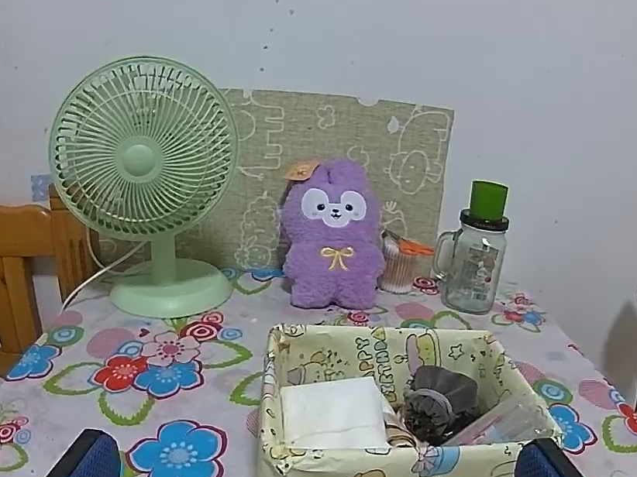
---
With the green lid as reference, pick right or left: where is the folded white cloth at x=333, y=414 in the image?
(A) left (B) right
A
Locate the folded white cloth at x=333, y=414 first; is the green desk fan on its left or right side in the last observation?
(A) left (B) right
A
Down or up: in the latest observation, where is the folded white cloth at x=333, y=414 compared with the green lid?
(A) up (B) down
B
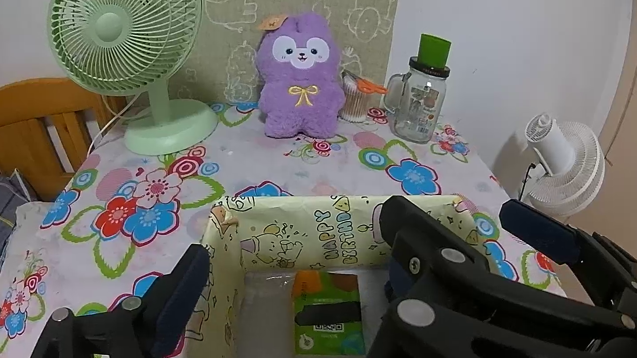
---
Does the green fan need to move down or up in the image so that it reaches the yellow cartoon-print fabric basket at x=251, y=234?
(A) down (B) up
A
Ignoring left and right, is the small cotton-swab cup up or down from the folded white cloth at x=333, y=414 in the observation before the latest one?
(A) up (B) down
A
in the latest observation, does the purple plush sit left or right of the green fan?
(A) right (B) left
A
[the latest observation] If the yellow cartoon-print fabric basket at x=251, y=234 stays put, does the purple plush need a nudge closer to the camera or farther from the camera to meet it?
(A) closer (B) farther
A
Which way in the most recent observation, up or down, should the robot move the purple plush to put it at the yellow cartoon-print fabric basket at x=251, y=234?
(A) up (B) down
B
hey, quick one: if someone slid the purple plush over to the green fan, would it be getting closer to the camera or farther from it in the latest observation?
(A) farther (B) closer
B
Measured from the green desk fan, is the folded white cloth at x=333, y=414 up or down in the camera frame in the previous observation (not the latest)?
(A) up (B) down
B
